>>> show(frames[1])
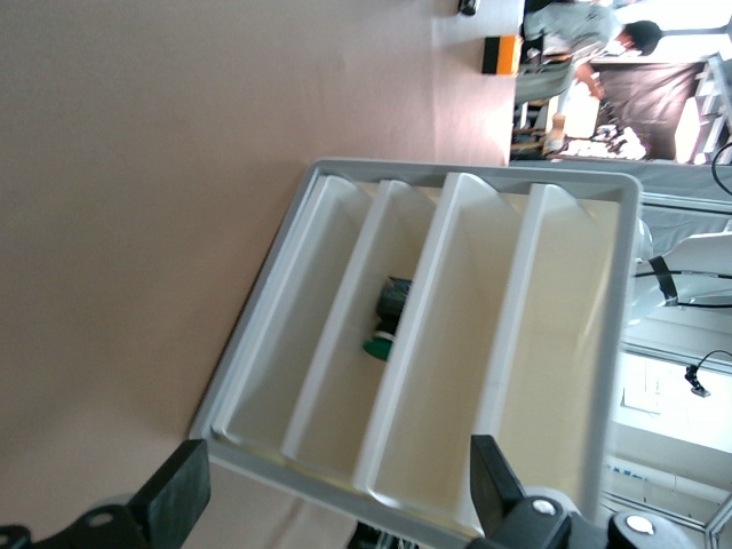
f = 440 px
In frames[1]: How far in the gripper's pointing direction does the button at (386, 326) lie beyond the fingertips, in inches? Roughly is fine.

10 in

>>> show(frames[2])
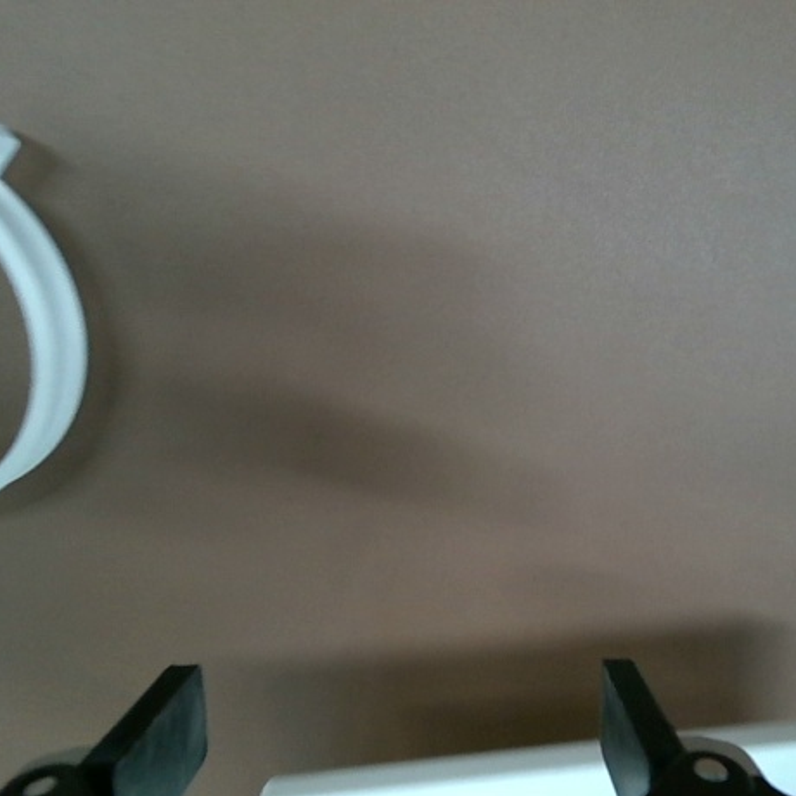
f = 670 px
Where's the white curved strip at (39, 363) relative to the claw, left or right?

Left

